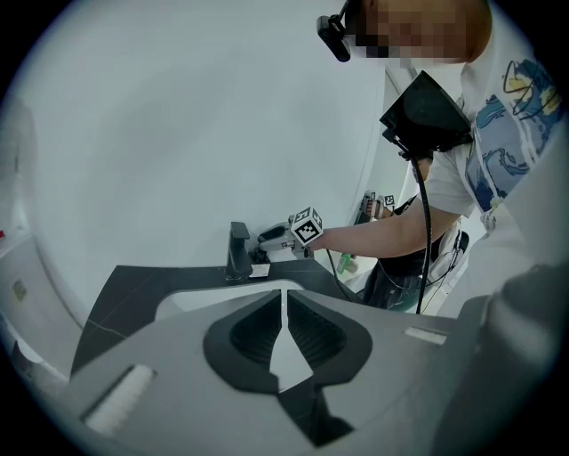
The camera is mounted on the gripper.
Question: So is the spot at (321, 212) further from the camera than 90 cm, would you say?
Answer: no

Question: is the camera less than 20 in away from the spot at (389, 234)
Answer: yes

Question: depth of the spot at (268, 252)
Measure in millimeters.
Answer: 548 mm

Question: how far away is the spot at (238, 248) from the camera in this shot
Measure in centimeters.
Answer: 36.9 cm

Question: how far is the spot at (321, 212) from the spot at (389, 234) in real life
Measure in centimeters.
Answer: 35.4 cm

